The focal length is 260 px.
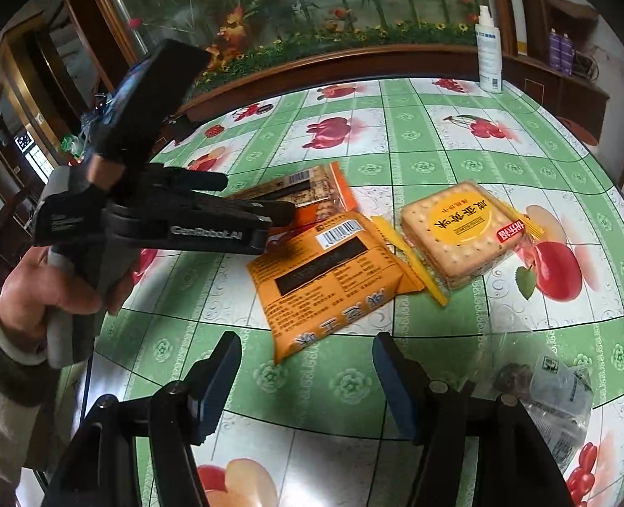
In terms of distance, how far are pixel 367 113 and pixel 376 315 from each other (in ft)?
0.957

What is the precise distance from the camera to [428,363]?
0.119 meters

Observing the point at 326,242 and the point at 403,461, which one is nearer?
the point at 403,461

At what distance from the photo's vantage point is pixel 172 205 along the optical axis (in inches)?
3.86

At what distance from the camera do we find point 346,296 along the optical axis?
0.137 metres

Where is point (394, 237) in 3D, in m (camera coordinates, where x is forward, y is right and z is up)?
(0.163, 0.054, 0.011)

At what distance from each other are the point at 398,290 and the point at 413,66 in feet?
3.652

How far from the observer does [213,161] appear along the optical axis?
1.167 ft

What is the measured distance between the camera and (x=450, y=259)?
134 mm

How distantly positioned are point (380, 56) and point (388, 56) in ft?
0.114

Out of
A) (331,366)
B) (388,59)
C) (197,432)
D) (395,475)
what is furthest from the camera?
(388,59)

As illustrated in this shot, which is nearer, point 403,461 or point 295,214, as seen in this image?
point 403,461

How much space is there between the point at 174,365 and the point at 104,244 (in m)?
0.112

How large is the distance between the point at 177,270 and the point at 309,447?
0.631 feet

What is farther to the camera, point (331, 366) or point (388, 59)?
point (388, 59)

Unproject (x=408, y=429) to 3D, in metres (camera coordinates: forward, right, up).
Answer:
(0.065, 0.032, -0.056)

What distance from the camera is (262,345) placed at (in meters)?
0.152

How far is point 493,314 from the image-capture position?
122 mm

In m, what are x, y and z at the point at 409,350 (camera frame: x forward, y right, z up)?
(0.127, 0.053, -0.052)

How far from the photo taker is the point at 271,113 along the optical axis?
1.390 ft

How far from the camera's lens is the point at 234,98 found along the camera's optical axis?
1.031m

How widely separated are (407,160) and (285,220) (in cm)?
14.2

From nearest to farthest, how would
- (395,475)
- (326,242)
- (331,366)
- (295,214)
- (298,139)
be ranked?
1. (395,475)
2. (331,366)
3. (326,242)
4. (295,214)
5. (298,139)
